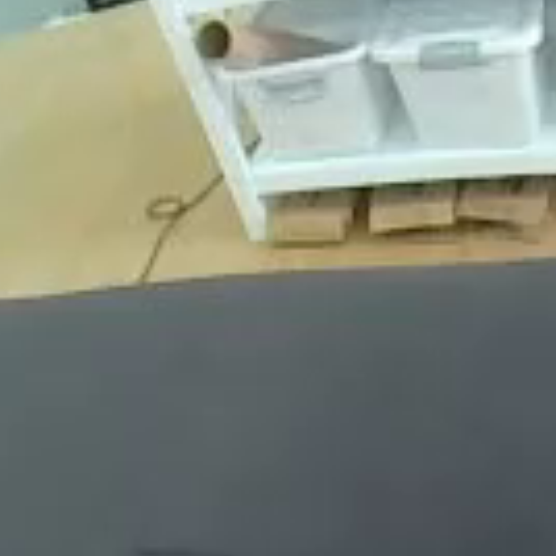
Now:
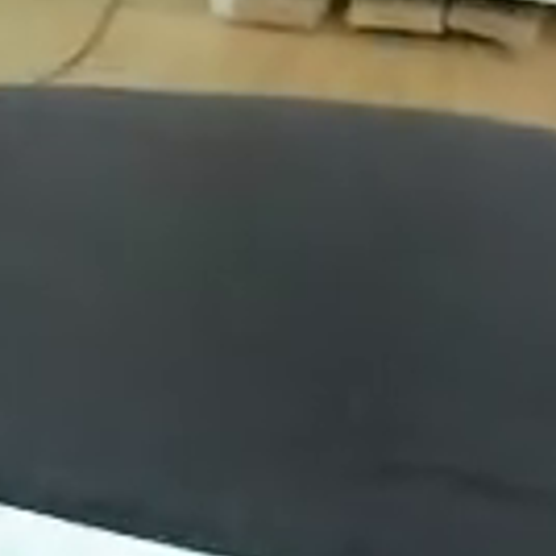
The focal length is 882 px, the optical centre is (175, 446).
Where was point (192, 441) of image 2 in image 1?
[14, 552]
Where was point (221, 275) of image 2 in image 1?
[57, 431]
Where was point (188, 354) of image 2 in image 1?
[23, 491]
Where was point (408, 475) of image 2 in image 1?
out of view
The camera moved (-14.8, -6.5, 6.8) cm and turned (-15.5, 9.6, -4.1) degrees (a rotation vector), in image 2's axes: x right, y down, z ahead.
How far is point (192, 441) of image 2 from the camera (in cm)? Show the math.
Same point in image 1: (14, 552)
Lens distortion: small
With the camera's turn undone = (14, 552) rotated by (15.5, -9.6, 4.1) degrees = (-146, 293)
Disparity in x = -146 - 192 = -338 px
Pixels from centre = -146 - 175 = -321 px
Depth = (focal length · move right - pixels from centre · move ahead) / disparity = (882 · (-14.8) - (-321) · 6.8) / (-338) = (-13053.6 - (-2182.8)) / (-338) = -10870.8 / (-338) = 32.2 cm
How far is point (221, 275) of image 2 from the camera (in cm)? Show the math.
Same point in image 1: (57, 431)
Lens distortion: small
With the camera's turn undone = (57, 431) rotated by (15.5, -9.6, 4.1) degrees = (-98, 164)
Disparity in x = -98 - 221 = -319 px
Pixels from centre = -98 - 175 = -273 px
Depth = (focal length · move right - pixels from centre · move ahead) / disparity = (882 · (-14.8) - (-273) · 6.8) / (-319) = (-13053.6 - (-1856.4)) / (-319) = -11197.2 / (-319) = 35.1 cm
